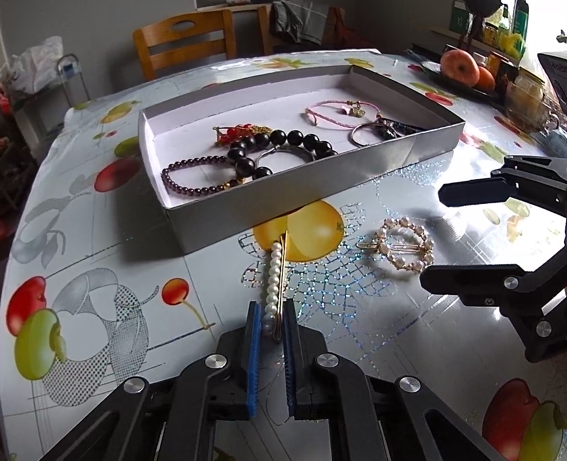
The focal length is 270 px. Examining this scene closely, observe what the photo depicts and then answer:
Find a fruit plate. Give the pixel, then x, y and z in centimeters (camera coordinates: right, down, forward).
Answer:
(464, 73), at (36.6, -32.1, 37.7)

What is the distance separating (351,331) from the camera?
0.400 ft

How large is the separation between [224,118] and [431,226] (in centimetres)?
23.6

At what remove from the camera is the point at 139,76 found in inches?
37.08

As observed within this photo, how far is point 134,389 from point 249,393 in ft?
0.11

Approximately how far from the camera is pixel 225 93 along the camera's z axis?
274 mm

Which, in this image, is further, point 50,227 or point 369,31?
point 369,31

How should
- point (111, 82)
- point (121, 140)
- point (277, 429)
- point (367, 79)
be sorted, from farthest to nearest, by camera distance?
point (111, 82)
point (367, 79)
point (121, 140)
point (277, 429)

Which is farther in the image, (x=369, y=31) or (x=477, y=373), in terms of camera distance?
(x=369, y=31)

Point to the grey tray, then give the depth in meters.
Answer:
(273, 200), 0.158 meters

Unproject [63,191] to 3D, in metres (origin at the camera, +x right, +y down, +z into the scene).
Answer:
(-0.232, -0.046, 0.210)

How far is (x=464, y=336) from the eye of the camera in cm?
11.4

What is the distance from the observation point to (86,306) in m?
0.13

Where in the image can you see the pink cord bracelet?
[338,112]

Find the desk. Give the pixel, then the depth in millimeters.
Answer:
[403, 369], 106 millimeters

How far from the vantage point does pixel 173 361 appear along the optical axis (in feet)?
0.36

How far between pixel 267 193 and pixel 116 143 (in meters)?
0.24

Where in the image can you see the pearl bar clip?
(276, 281)

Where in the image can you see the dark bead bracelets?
(273, 148)

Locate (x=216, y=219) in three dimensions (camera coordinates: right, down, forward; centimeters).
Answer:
(-3.7, -0.6, 14.6)

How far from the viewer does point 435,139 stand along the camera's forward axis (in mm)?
205

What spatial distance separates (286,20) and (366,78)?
0.91m

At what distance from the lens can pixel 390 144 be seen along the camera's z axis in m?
0.17
